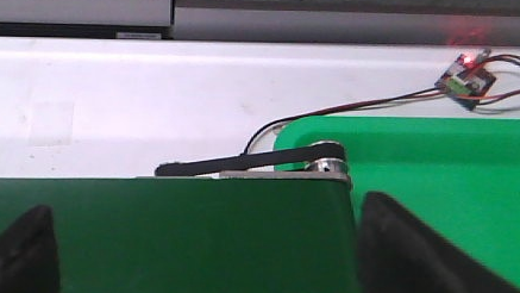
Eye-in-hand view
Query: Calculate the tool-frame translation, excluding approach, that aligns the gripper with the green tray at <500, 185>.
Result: Right by 8.6 inches; down by 6.0 inches.
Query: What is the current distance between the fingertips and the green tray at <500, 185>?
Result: ~15.1 inches.
